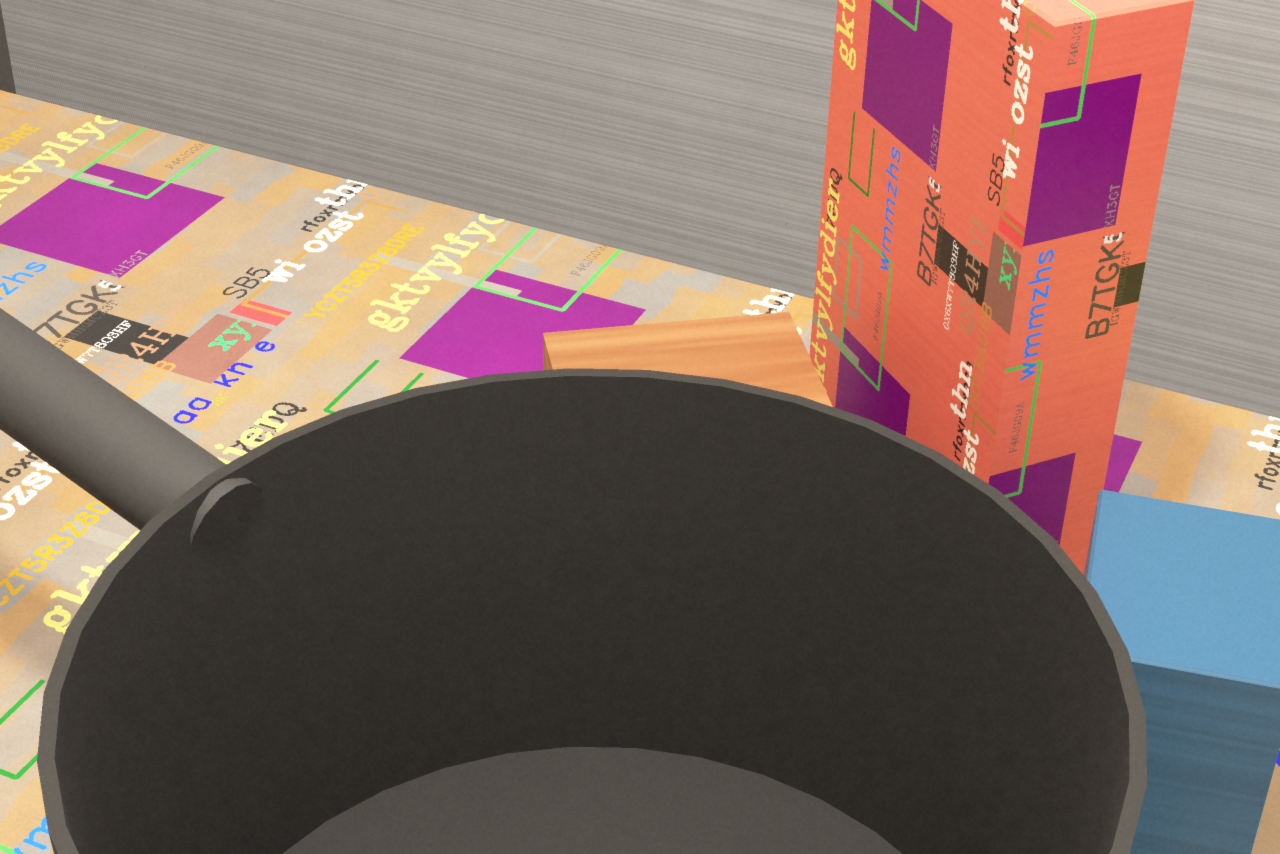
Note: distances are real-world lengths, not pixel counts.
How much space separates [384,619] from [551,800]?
66 millimetres

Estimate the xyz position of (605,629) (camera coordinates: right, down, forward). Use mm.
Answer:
(-8, 49, 500)

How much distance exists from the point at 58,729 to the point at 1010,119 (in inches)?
9.95

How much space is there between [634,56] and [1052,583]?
53.8 centimetres

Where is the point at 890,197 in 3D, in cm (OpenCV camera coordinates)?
(6.5, -6.0, 54.1)

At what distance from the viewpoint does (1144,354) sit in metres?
0.876

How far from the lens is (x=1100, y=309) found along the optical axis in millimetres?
510

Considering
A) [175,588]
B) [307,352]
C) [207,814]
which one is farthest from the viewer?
[307,352]

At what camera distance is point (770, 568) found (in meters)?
0.480

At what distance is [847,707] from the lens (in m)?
0.488

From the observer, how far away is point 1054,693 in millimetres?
419

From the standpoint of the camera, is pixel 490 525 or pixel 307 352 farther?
pixel 307 352

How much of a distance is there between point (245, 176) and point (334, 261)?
72 millimetres

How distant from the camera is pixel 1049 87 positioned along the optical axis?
1.521 feet

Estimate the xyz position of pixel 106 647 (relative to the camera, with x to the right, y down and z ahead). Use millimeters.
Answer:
(-103, 43, 400)

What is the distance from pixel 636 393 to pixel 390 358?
22.4 centimetres

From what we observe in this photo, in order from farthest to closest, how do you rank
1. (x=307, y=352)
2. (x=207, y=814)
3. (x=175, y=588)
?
(x=307, y=352) → (x=207, y=814) → (x=175, y=588)

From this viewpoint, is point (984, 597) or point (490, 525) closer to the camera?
point (984, 597)

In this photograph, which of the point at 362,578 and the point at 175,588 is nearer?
the point at 175,588

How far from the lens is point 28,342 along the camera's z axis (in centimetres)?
44.8

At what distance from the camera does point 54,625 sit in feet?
1.843

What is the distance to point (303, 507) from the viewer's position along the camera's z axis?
44.9cm

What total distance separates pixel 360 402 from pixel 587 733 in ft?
0.567
